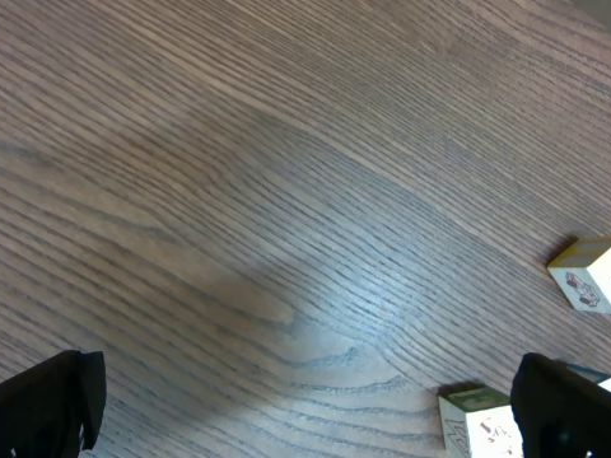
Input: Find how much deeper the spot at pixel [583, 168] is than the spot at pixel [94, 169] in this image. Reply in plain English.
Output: Roughly 0.049 metres.
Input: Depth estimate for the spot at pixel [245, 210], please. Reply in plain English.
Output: I'd say 0.222 metres.
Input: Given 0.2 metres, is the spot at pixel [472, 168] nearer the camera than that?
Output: no
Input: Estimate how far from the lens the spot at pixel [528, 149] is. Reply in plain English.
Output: Roughly 0.255 metres.
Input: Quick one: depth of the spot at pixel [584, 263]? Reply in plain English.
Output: Estimated at 0.222 metres.
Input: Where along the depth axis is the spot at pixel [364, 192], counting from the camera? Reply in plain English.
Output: The depth is 0.234 metres.
